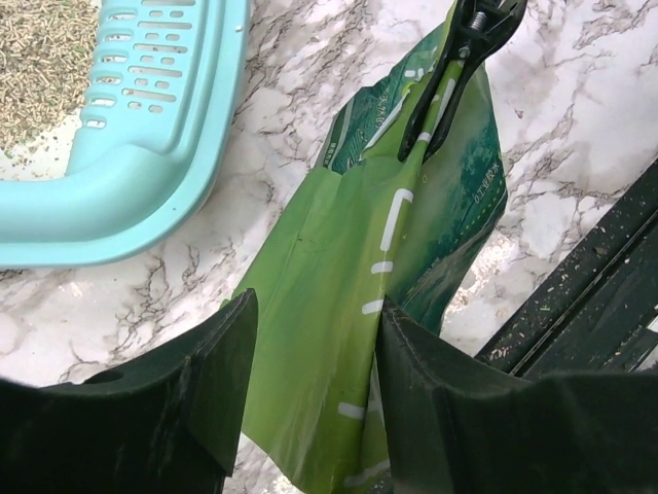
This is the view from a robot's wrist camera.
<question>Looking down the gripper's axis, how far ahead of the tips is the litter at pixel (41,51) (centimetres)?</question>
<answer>Roughly 23.7cm</answer>
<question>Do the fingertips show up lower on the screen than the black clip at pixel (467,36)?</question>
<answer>Yes</answer>
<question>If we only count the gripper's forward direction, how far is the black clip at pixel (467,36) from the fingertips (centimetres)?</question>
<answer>Roughly 6.5cm</answer>
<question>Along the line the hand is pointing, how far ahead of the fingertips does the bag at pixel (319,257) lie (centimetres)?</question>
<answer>Roughly 1.7cm</answer>
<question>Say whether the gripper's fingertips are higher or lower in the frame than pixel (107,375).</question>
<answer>Higher</answer>
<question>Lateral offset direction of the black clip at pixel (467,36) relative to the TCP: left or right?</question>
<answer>Right</answer>
